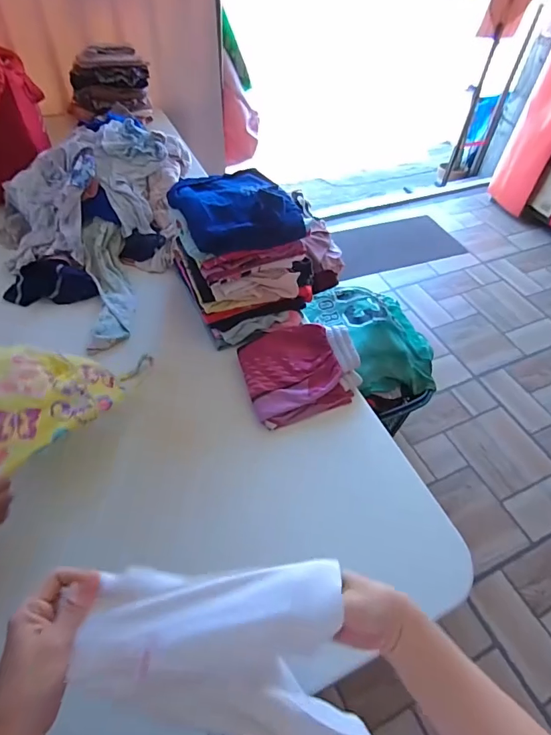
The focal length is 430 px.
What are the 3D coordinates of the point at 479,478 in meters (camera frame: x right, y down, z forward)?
(0.704, 0.381, 1.482)

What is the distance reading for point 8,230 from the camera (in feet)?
3.410

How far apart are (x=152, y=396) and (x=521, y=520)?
1.344 meters

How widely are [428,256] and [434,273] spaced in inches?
10.36

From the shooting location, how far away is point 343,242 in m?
2.584

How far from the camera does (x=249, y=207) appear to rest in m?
0.751

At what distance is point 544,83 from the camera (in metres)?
2.165

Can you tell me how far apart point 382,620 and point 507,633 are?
3.747ft

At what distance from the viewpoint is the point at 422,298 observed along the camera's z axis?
209.5 cm

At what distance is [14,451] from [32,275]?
19.23 inches

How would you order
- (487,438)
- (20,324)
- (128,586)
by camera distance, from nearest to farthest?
(128,586) < (20,324) < (487,438)

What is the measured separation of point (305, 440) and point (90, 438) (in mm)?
345

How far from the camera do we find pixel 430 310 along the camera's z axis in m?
2.044

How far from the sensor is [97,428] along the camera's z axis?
0.656m

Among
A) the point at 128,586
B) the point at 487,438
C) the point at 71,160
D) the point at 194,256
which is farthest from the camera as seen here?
the point at 487,438

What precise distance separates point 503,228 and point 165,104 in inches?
79.28

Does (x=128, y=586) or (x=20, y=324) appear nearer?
(x=128, y=586)

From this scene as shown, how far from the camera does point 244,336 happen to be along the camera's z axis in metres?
0.846

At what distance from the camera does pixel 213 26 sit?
1.515 m

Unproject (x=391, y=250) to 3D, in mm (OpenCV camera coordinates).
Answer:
(686, -699, 2503)

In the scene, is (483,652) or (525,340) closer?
(483,652)

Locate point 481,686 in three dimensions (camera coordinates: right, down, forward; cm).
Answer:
(16.5, 25.4, 34.8)

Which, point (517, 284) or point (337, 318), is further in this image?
point (517, 284)
